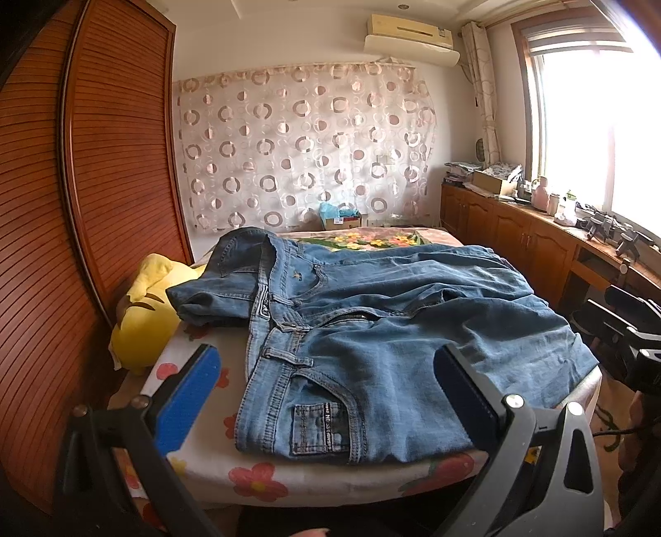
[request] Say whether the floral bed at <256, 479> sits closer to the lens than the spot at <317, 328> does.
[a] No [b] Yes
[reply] b
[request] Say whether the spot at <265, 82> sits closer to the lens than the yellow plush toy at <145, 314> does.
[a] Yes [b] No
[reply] b
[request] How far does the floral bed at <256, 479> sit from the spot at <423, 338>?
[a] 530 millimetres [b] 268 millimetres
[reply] b
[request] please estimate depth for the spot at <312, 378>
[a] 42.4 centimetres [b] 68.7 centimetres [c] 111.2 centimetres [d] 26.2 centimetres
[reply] d
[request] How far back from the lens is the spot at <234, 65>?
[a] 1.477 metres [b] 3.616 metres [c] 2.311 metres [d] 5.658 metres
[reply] a
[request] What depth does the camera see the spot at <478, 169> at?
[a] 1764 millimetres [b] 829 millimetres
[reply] a
